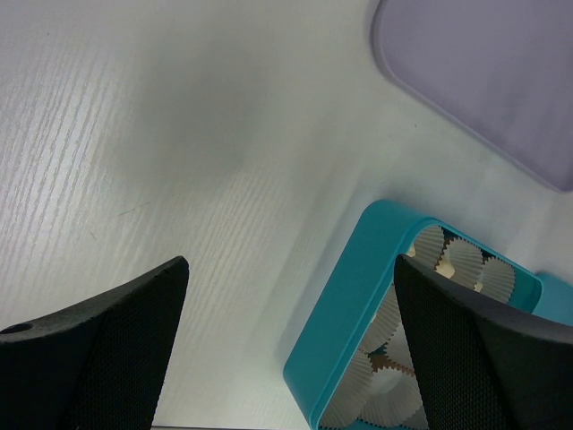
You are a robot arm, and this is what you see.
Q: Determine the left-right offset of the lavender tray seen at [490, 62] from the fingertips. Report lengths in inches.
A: Right: 6.6 in.
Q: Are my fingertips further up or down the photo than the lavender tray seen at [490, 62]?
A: Down.
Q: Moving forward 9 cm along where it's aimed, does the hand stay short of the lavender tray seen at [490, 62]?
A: Yes.
